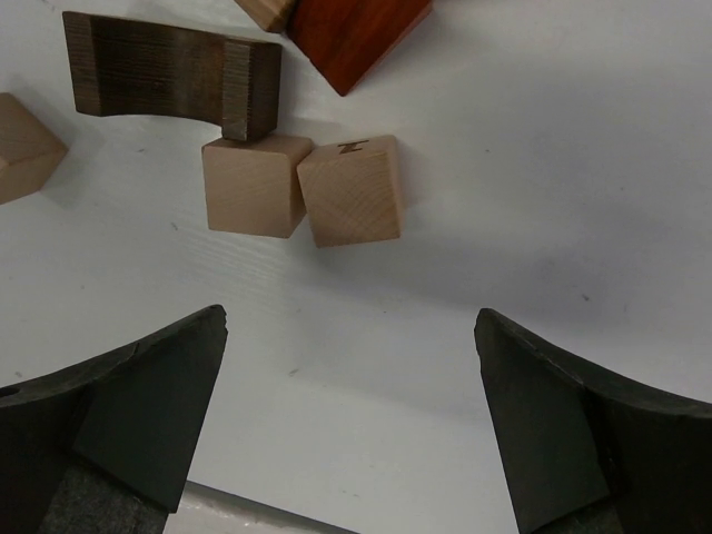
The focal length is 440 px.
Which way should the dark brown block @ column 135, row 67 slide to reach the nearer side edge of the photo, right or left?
left
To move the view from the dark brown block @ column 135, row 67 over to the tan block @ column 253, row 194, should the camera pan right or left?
right
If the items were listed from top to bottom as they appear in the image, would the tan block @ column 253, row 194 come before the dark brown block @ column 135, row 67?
no
